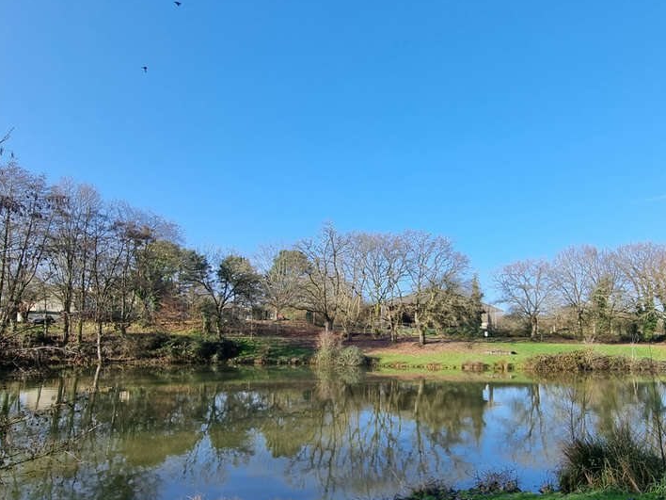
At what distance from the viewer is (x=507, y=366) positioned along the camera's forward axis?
28.6 m

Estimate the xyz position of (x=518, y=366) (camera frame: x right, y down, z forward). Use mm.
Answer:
(13092, 8291, 28395)

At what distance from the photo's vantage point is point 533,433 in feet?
40.4

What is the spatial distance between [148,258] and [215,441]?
25646 millimetres

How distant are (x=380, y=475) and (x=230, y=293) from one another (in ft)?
104

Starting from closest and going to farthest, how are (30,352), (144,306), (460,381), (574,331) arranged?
1. (30,352)
2. (460,381)
3. (144,306)
4. (574,331)

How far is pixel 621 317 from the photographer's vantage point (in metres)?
38.4

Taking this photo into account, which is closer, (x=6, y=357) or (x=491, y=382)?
(x=6, y=357)

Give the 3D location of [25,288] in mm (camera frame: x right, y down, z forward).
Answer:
(-16977, 2349, 24596)

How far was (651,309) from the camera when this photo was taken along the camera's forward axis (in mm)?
36611

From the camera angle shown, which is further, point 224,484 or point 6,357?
point 224,484

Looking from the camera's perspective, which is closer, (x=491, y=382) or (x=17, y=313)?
(x=17, y=313)

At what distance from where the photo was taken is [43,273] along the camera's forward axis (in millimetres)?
29399

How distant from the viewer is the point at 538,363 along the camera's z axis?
2752 centimetres

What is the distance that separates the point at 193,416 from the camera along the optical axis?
49.6 ft

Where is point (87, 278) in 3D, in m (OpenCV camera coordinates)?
(-16.63, 2.17, 30.06)

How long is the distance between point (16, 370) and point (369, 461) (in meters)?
7.55

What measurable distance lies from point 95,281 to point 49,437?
2068cm

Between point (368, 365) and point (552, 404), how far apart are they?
16.6 meters

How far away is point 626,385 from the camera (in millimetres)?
19891

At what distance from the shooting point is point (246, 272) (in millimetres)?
39923

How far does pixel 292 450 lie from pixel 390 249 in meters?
31.4

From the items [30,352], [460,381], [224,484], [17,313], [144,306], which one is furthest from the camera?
[144,306]
